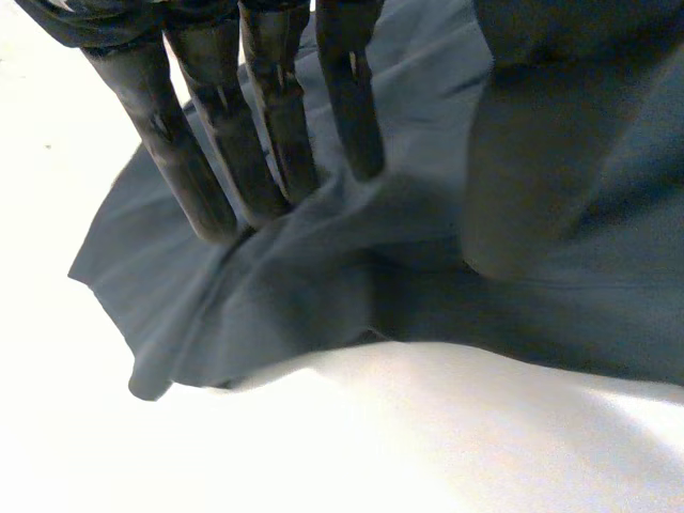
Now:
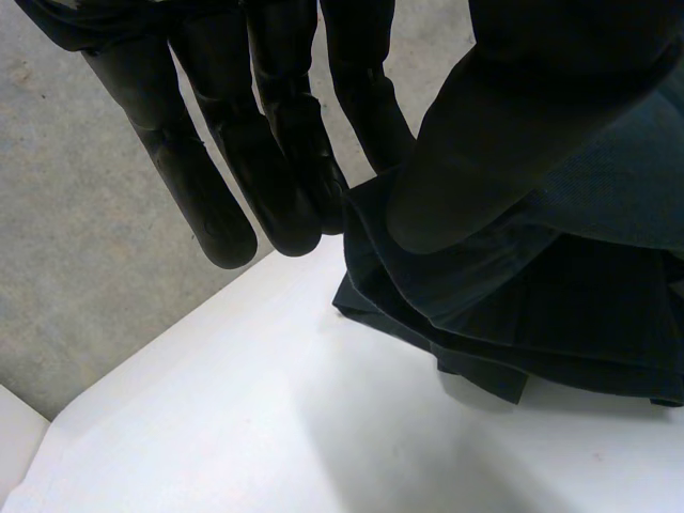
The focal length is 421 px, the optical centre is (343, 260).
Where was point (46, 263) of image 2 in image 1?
out of view
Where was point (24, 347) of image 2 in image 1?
out of view
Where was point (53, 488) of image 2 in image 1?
out of view
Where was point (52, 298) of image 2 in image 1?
out of view
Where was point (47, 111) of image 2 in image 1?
out of view
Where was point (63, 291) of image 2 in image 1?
out of view
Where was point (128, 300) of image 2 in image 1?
out of view
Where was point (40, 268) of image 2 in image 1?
out of view
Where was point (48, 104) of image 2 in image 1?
out of view
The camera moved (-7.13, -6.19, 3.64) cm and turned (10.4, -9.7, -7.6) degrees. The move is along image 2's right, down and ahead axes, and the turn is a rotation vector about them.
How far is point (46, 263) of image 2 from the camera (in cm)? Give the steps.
In image 1: out of view, so can't triangulate
Depth by eye ≈ 62.4 cm
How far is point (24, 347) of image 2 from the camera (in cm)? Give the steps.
In image 1: out of view, so can't triangulate
Depth by eye ≈ 64.1 cm
